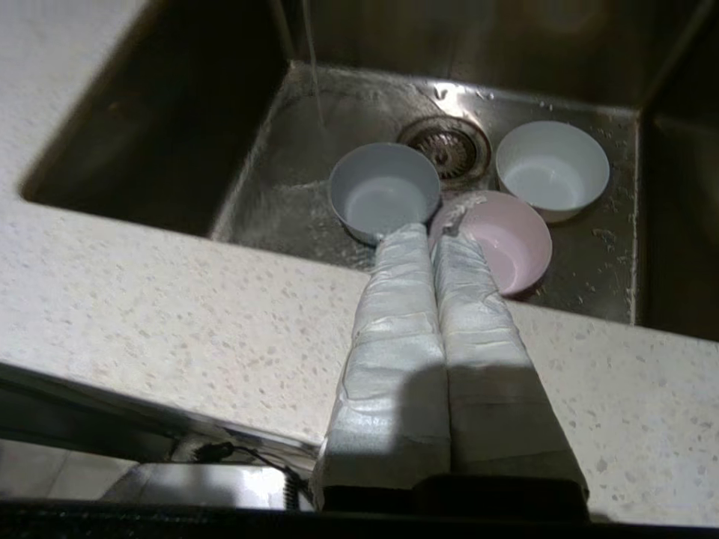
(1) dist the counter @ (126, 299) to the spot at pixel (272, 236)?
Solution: 0.276 m
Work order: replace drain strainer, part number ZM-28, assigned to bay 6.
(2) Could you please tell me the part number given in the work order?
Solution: ZM-28
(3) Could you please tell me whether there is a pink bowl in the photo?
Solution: Yes, there is.
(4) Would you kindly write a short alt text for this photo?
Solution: Two wrapped gripper fingers reach over a speckled counter toward three bowls in a metal sink.
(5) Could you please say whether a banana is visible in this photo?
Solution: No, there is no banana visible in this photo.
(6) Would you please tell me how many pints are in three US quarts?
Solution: There are six US pints in three US quarts.
